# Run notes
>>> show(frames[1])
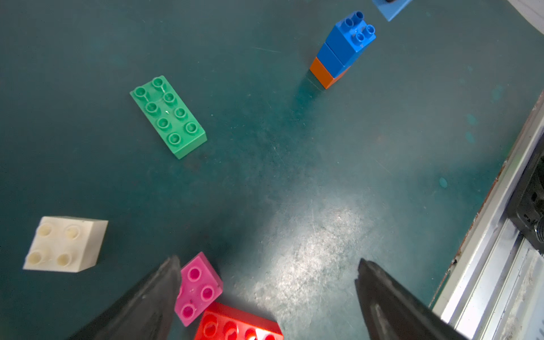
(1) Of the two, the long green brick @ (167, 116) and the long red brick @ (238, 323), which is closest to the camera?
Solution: long red brick
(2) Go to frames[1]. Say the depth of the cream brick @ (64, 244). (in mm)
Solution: 128
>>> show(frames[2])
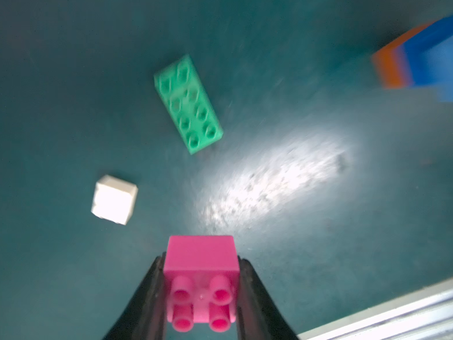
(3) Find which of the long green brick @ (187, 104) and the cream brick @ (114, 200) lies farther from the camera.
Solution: cream brick
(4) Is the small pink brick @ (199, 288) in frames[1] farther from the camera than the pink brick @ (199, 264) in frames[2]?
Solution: yes
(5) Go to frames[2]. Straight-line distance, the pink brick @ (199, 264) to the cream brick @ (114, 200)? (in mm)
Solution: 135
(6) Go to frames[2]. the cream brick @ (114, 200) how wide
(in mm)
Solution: 39
